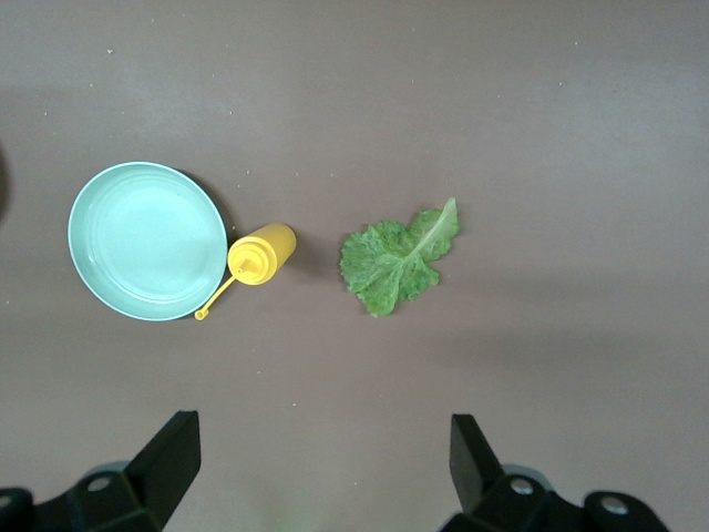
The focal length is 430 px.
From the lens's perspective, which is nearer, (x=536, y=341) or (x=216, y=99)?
(x=216, y=99)

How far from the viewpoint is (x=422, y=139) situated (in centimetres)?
51.7

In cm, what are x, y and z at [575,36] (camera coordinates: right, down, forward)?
(25.2, -26.8, 49.0)

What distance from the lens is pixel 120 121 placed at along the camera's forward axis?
51.9 cm

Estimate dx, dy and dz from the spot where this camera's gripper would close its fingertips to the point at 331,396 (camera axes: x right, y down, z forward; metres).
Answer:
(-0.025, 0.117, 0.428)

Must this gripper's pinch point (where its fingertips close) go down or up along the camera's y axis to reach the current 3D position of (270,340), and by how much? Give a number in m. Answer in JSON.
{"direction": "down", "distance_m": 0.038}

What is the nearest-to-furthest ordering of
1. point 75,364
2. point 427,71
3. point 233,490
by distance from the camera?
point 427,71 < point 75,364 < point 233,490

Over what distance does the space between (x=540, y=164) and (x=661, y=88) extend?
0.530 feet

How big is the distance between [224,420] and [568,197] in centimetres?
54.8

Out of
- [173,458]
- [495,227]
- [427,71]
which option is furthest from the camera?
[495,227]

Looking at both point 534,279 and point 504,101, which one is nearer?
point 504,101

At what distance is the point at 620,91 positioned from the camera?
0.501 meters

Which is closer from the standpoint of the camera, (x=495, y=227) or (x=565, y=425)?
(x=495, y=227)

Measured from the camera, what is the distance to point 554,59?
495mm

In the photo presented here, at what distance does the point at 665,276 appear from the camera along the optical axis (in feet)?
1.794

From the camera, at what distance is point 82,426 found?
609 mm

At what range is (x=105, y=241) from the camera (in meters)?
0.543

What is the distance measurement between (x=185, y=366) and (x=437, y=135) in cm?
44.9

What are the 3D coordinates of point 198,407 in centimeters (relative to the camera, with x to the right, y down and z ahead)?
(-22.3, 19.6, 60.0)

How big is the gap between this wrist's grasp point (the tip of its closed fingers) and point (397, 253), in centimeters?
37.8

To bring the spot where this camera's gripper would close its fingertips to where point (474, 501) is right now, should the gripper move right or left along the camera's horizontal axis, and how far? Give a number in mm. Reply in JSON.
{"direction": "right", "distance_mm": 43}

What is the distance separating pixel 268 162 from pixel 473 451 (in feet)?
1.528

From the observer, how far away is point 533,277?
0.551m

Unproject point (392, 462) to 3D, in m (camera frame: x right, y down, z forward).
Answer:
(0.051, 0.279, 0.613)

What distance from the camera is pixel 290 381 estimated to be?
1.932 feet

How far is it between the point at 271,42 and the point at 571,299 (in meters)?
0.489

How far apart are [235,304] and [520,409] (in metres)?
0.415
